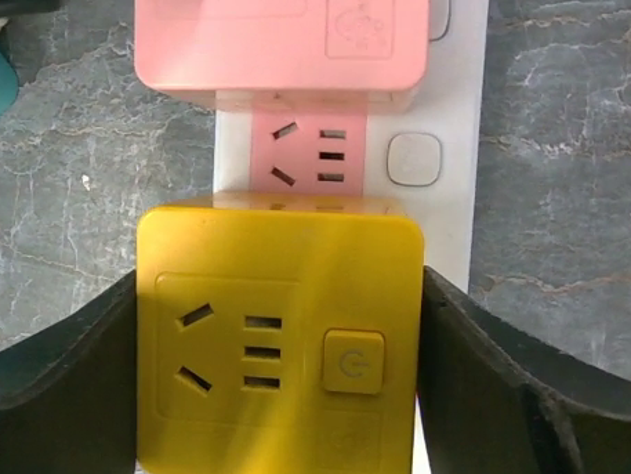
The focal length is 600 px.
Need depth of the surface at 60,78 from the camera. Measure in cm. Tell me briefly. 20.9 centimeters, roughly.
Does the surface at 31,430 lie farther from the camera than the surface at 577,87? No
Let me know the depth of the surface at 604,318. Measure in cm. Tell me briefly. It's 20.6 centimeters away.
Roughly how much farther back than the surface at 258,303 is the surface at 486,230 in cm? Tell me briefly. The surface at 486,230 sits 8.5 centimeters further back.
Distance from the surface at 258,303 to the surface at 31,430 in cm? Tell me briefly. It comes to 5.3 centimeters.
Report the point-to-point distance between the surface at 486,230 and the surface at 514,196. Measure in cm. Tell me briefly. roughly 1.4 centimeters
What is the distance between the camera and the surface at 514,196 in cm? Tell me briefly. About 20.3 centimeters from the camera.
